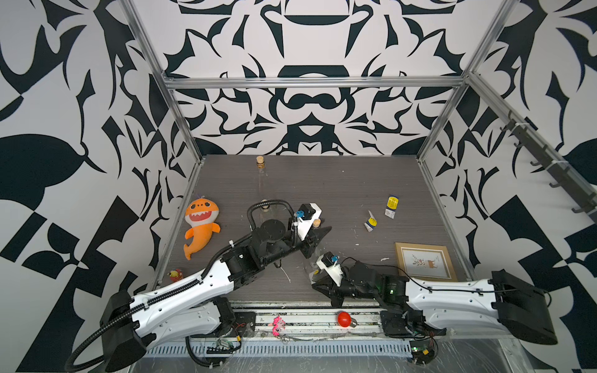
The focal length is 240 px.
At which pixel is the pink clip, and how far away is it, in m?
(279, 324), 0.751 m
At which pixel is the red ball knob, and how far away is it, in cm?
(344, 319), 73.7 cm
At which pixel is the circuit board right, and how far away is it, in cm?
(422, 352), 71.7 cm
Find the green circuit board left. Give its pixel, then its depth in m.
(223, 346), 0.694 m
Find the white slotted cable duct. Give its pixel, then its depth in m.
(251, 349), 0.717 m
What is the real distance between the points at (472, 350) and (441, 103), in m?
0.913
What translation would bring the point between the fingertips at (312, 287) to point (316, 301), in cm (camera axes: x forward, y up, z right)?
5.9, -7.5, 1.8
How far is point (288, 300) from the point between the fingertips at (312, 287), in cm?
12.6
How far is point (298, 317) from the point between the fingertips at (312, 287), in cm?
12.8
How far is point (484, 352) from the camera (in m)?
0.713
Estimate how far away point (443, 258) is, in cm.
88.2
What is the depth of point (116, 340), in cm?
39.1
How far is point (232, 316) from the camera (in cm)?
66.4
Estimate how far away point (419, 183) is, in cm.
115.0
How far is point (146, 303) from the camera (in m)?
0.421
